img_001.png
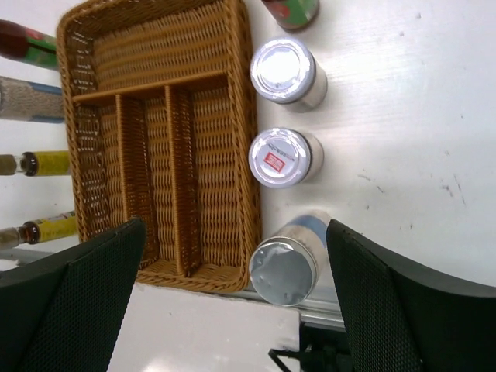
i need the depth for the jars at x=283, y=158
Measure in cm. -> The depth is 29.6 centimeters.
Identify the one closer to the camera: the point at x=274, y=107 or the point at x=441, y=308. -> The point at x=441, y=308, by the look of it.
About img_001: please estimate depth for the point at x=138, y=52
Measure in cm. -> I'd estimate 45.4 centimeters.
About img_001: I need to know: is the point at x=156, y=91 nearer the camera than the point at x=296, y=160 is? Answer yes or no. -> No
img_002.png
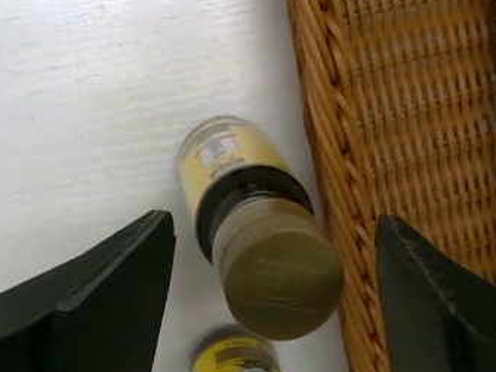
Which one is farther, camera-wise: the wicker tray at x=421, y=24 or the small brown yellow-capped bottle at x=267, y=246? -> The wicker tray is deeper.
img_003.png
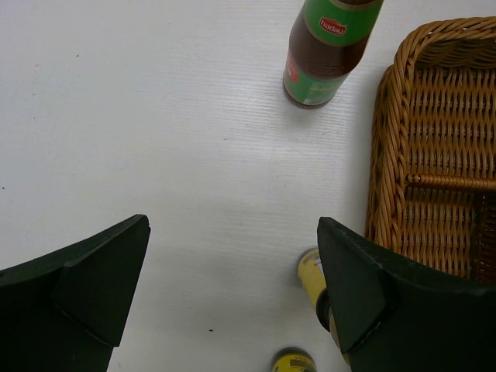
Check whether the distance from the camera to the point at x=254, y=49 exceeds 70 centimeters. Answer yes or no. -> No
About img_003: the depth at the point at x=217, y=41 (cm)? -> Somewhere near 30.5 centimeters.
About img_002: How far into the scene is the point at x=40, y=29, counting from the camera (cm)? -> 25.4 centimeters from the camera.
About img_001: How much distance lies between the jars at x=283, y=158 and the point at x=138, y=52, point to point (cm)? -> Just about 30.9 centimeters.
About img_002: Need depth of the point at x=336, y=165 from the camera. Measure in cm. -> 22.1 centimeters.
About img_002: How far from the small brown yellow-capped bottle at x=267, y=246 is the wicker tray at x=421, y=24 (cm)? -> I get 18.2 centimeters.
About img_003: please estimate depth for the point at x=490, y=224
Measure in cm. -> I'd estimate 27.8 centimeters.
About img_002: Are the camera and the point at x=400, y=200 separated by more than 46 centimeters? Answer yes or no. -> No
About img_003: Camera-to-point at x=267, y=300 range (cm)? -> 30.6 centimeters, roughly.
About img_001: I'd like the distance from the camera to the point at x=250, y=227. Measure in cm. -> The camera is 35.7 centimeters from the point at x=250, y=227.
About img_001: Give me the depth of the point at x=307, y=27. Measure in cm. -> Its depth is about 36.2 centimeters.
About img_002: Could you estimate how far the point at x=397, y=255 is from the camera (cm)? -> Depth: 11.2 centimeters.
